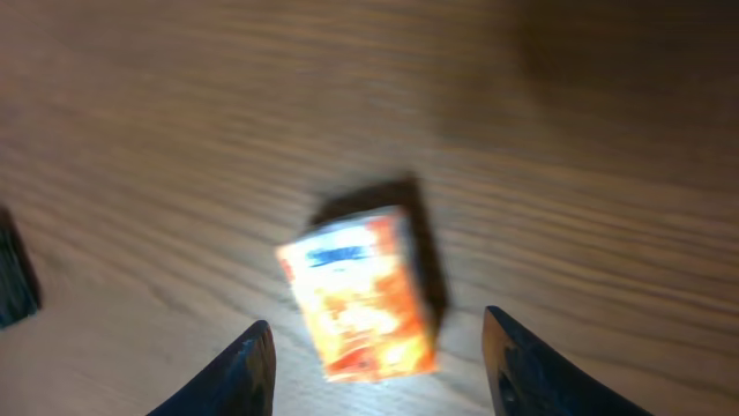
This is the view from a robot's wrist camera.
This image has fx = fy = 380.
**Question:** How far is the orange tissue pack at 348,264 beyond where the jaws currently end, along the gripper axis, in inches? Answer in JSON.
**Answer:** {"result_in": 2.3}

